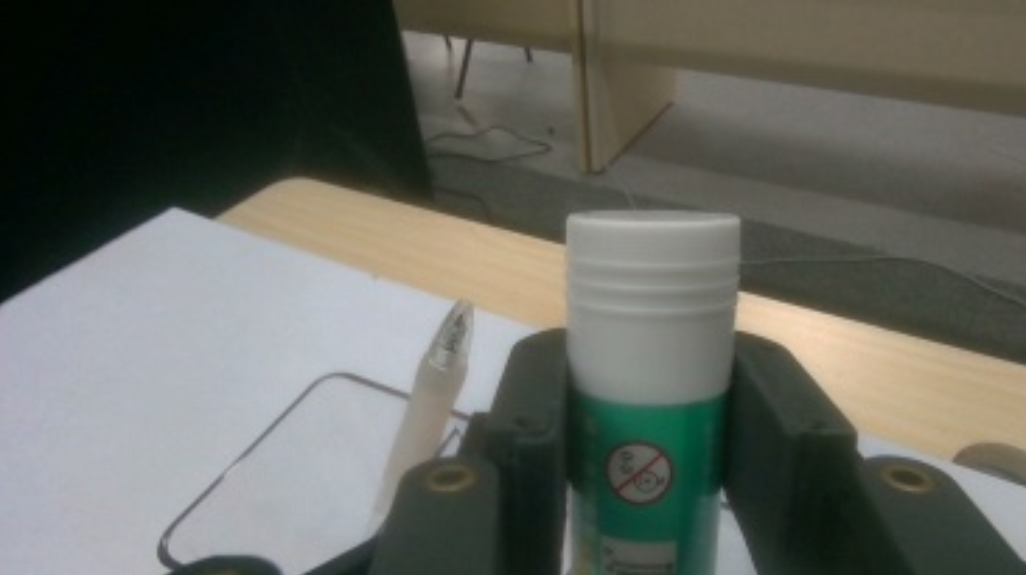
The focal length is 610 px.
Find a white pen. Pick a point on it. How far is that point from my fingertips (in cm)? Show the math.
Where the fingertips would meet: pixel (638, 383), depth ≈ 11.2 cm
White pen: pixel (424, 402), depth ≈ 14.9 cm
Ahead = object depth - fingertip depth = 14.9 - 11.2 = 3.7 cm
Right of the fingertips ≈ -4.9 cm
Down from the fingertips ≈ 0.7 cm
Straight-line distance = sqrt(ahead^2 + right^2 + down^2) = sqrt(3.7^2 + (-4.9)^2 + 0.7^2) = 6.2 cm
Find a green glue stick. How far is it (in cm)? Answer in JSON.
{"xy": [648, 422], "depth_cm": 7.4}
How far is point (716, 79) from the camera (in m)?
2.217
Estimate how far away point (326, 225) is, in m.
0.457
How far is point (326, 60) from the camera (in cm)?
106.0
